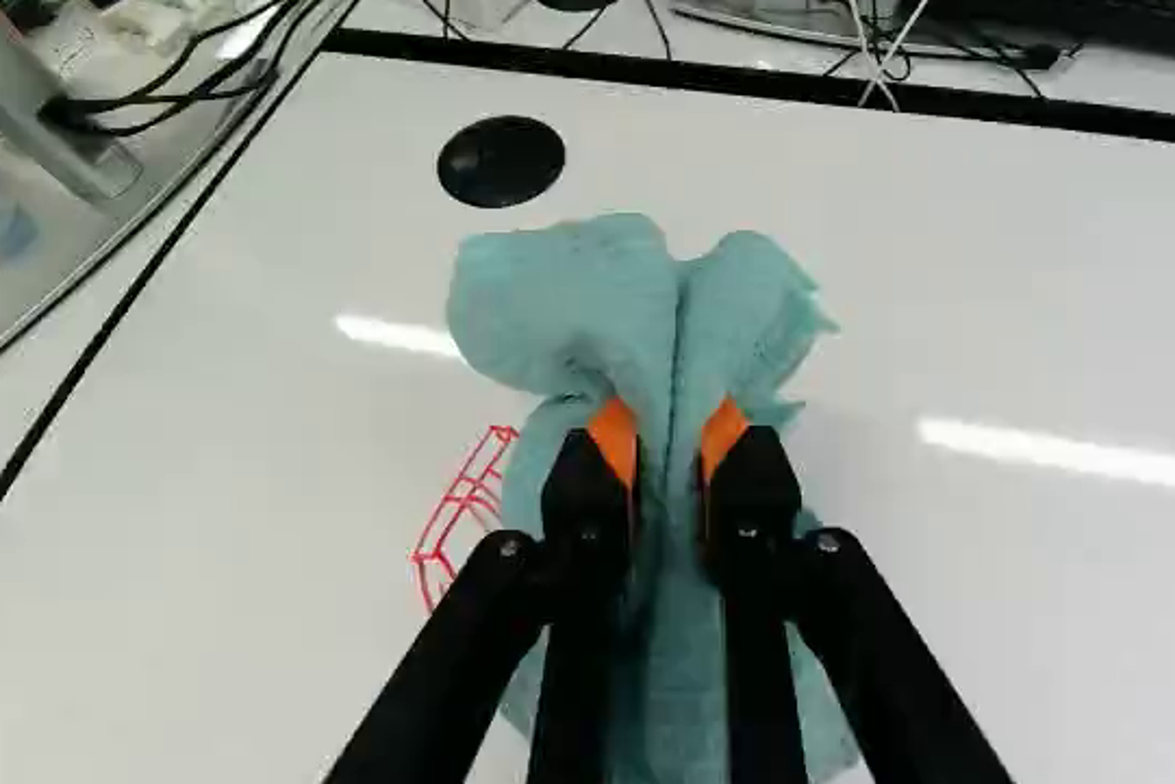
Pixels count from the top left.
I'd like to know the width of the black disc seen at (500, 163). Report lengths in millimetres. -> 85
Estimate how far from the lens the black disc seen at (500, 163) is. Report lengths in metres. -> 0.351
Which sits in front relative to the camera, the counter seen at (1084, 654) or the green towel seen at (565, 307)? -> green towel
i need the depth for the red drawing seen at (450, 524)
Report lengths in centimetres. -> 24.0
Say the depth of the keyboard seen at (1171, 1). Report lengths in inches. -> 16.2
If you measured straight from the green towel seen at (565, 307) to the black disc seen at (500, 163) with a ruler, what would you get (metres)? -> 0.232
